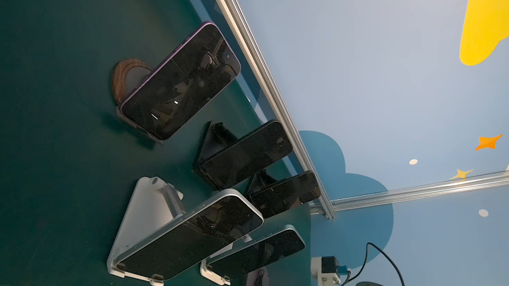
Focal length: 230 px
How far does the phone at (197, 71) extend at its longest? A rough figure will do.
Roughly 143 millimetres
